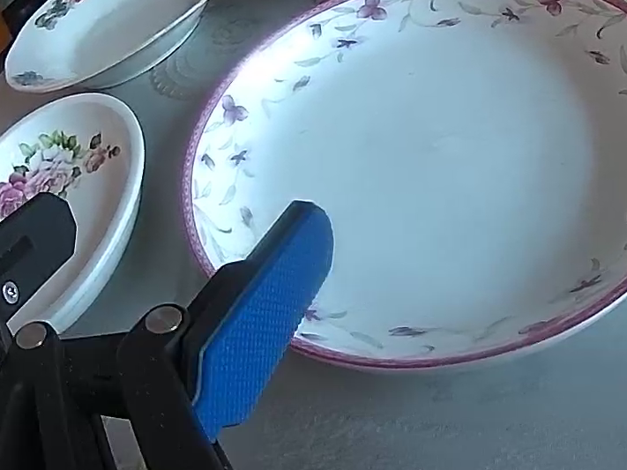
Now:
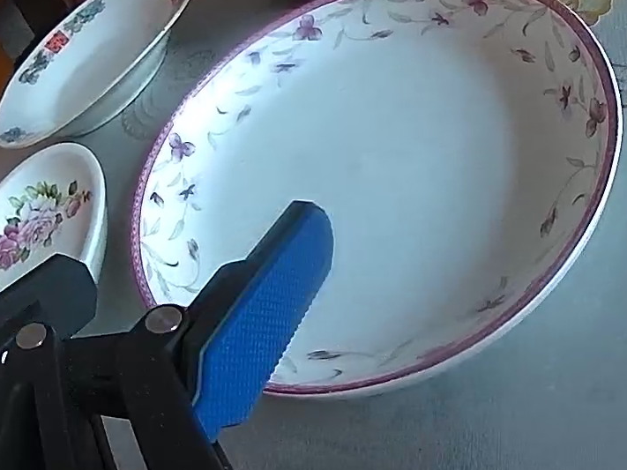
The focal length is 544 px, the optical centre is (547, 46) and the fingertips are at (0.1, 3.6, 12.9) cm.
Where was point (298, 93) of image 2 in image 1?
[360, 70]
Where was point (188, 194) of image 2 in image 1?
[240, 160]
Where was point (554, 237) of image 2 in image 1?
out of view
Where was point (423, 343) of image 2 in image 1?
[519, 321]
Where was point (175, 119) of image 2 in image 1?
[230, 81]
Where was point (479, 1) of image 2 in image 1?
[553, 1]
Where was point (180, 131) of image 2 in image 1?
[233, 94]
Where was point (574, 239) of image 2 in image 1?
out of view
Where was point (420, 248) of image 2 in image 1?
[504, 229]
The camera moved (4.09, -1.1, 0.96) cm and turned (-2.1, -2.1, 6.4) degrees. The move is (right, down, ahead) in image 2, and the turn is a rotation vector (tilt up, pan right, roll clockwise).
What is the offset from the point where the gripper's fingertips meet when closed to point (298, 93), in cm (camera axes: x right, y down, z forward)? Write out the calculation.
Match in image 1: (360, 70)
Lens distortion: too large to triangulate
Depth by eye ≈ 23.8 cm
Right of the camera ≈ -11.8 cm
Down from the camera ≈ 2.2 cm
Offset = (right, down, depth) - fingertips = (-11.8, 2.2, 23.8) - (0.1, 3.6, 12.9) = (-11.9, -1.4, 10.9) cm
Would the fingertips close on that exact spot? no
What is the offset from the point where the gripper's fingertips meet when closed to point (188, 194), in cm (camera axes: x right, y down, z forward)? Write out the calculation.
Match in image 1: (240, 160)
Lens distortion: too large to triangulate
Depth by eye ≈ 18.8 cm
Right of the camera ≈ -15.3 cm
Down from the camera ≈ 6.3 cm
Offset = (right, down, depth) - fingertips = (-15.3, 6.3, 18.8) - (0.1, 3.6, 12.9) = (-15.4, 2.7, 5.9) cm
Would the fingertips close on that exact spot? no
